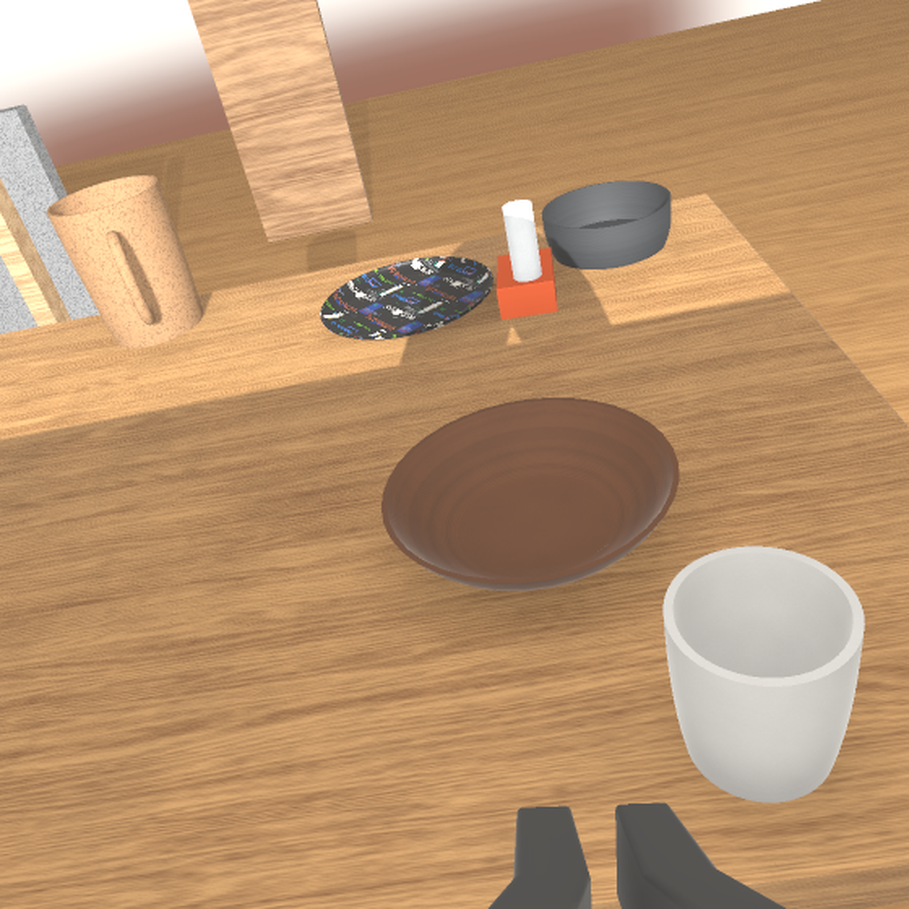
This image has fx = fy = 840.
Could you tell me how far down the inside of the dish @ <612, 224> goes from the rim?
3.3 cm

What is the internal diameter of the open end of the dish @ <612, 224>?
10.4 cm

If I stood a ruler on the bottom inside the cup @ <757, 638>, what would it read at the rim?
6.5 cm

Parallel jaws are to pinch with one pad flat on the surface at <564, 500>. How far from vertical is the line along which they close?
0 degrees

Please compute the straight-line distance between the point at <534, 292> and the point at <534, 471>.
20.9 cm

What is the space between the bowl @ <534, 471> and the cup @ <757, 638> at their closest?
5.3 cm

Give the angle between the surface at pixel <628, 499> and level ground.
34 degrees

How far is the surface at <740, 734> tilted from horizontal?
88 degrees

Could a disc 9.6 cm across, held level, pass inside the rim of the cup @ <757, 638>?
No

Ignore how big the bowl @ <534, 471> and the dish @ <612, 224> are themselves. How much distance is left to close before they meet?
24.1 cm

